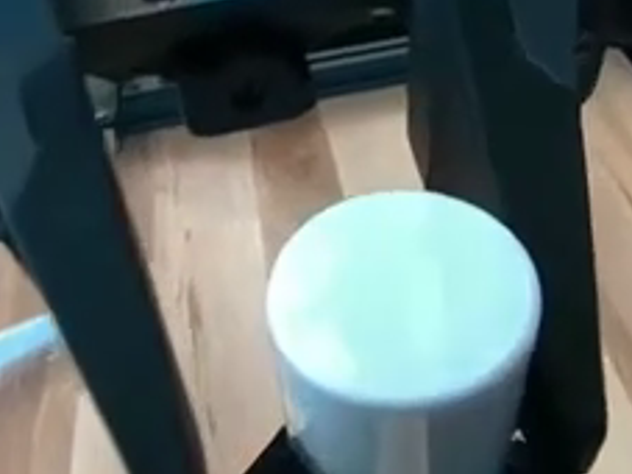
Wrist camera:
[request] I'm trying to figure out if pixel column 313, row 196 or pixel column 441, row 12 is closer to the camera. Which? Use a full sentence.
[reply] Between pixel column 313, row 196 and pixel column 441, row 12, the one that comes first in depth is pixel column 441, row 12.
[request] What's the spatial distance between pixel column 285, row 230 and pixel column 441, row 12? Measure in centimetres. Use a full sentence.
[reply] distance from pixel column 285, row 230 to pixel column 441, row 12 is roughly 34.4cm
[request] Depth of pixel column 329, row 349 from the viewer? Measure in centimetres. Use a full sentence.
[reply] Seen from the camera, pixel column 329, row 349 lies at a depth of 8.2cm.
